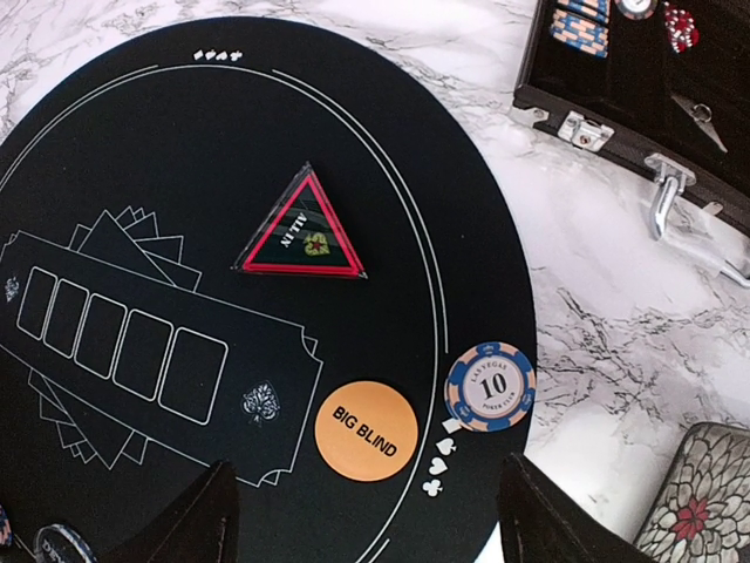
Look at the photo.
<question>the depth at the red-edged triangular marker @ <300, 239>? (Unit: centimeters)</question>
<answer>20.3 cm</answer>
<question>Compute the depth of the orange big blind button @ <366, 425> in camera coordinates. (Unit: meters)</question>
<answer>0.183 m</answer>
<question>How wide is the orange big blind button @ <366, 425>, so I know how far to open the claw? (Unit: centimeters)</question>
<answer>4.9 cm</answer>
